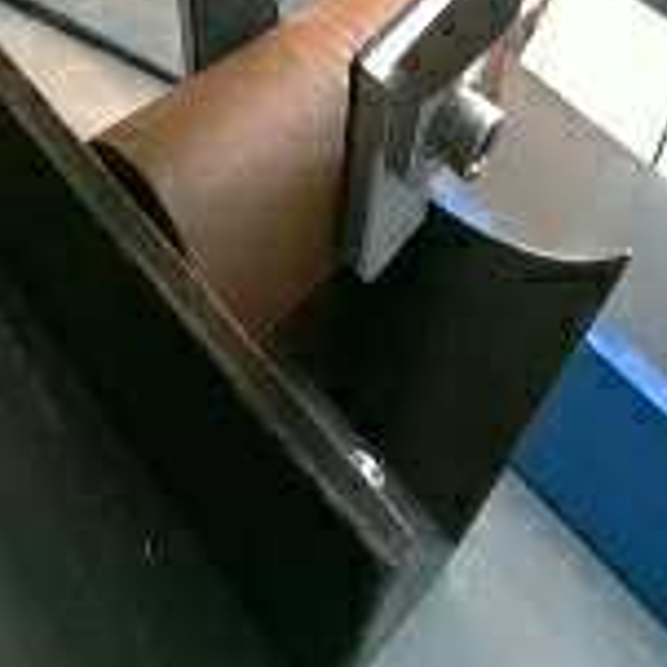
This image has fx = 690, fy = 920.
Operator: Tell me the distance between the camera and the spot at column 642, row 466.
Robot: Around 28.0cm
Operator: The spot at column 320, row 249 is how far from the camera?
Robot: Around 13.1cm
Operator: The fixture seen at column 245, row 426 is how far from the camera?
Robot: Around 9.5cm
